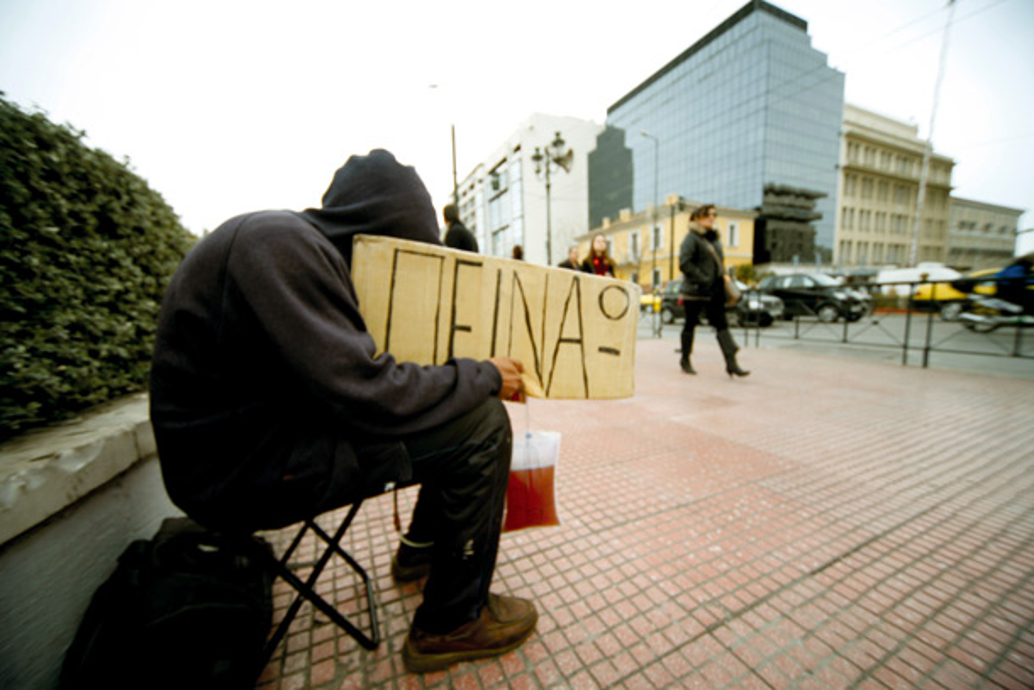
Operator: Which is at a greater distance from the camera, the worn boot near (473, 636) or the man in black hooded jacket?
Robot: The worn boot
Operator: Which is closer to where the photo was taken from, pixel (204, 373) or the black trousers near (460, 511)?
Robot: Pixel (204, 373)
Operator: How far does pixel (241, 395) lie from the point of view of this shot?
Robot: Approximately 84.9 centimetres
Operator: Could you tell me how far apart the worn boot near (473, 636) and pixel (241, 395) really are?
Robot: Approximately 66.4 centimetres
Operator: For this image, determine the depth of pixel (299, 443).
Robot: Approximately 84.9 centimetres
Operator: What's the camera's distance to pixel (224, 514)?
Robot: Approximately 82.2 centimetres
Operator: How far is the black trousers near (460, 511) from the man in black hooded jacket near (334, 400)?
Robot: Approximately 33.3 centimetres
